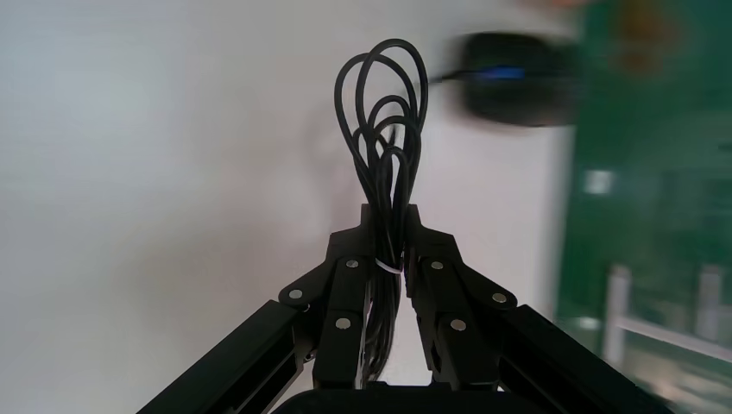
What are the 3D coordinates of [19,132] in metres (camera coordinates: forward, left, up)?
(0.153, 0.143, 0.032)

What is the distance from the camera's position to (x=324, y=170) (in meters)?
0.205

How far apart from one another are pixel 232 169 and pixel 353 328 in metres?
0.128

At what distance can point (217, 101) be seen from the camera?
0.181m

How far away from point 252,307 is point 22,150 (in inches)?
4.69

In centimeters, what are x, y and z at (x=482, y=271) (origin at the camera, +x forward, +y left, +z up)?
(25.3, -7.7, -4.0)

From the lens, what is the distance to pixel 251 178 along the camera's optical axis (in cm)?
19.1

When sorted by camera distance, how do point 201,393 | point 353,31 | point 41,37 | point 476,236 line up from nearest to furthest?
point 201,393, point 41,37, point 353,31, point 476,236

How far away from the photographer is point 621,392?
7.2 cm

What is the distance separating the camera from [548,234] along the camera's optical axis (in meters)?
0.276

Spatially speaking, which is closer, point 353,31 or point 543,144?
point 353,31

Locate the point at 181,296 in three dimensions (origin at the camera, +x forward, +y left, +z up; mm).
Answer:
(182, 91, -41)

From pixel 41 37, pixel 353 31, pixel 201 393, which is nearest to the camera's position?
pixel 201 393

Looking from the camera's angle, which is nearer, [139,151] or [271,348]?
[271,348]

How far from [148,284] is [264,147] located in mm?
85

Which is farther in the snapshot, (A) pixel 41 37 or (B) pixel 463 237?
(B) pixel 463 237

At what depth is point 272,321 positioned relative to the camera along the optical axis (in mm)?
89

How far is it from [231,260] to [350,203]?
0.070m

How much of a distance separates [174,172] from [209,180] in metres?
0.016

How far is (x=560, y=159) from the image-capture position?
27.6 centimetres

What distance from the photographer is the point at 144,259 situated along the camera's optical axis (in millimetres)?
175

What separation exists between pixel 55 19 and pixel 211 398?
0.571ft

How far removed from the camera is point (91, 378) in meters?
0.170
